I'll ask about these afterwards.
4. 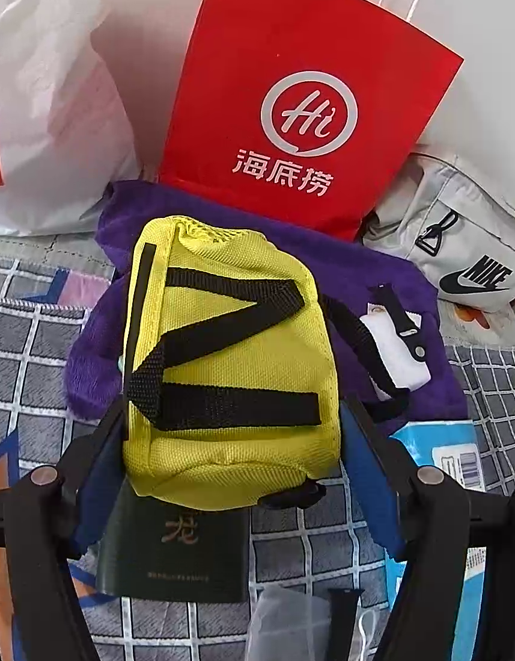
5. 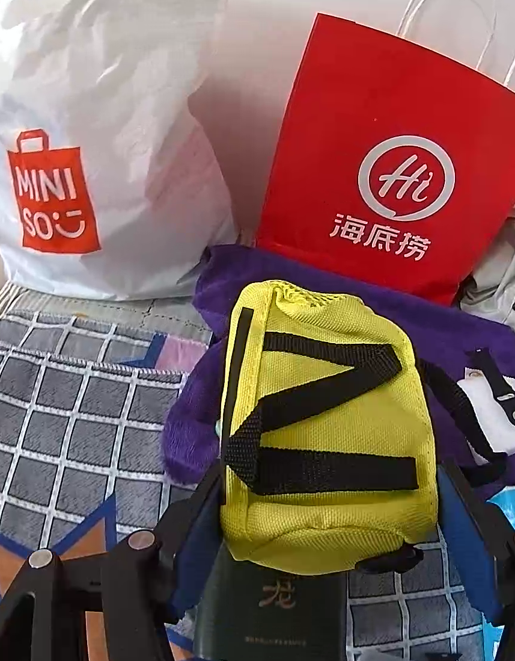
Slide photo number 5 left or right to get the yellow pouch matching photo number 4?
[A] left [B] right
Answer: A
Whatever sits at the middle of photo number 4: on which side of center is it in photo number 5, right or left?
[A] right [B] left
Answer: A
